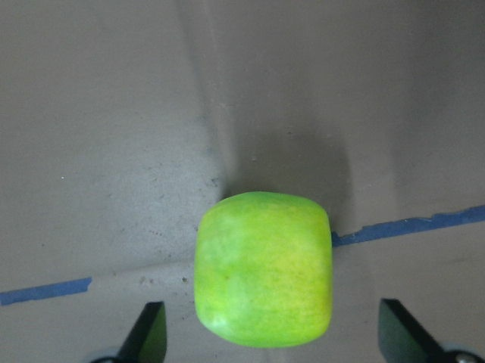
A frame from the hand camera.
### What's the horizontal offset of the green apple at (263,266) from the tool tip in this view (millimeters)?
3 millimetres to the left

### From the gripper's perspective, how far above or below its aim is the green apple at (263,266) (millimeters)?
20 millimetres up

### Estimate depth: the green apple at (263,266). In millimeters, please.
about 160 millimetres

